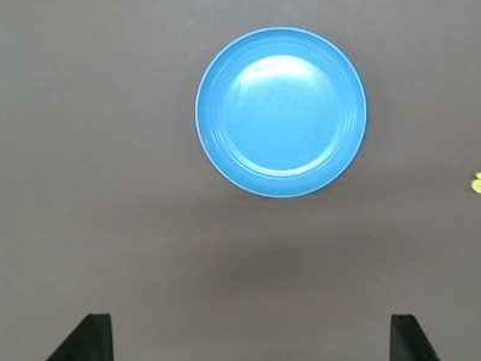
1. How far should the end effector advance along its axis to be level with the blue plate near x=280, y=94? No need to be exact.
approx. 405 millimetres
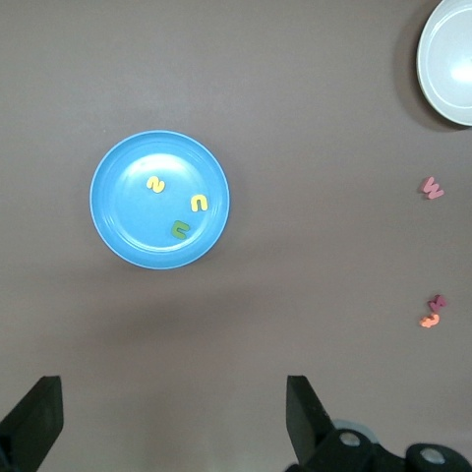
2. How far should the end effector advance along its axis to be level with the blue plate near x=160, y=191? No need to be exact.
approx. 399 millimetres
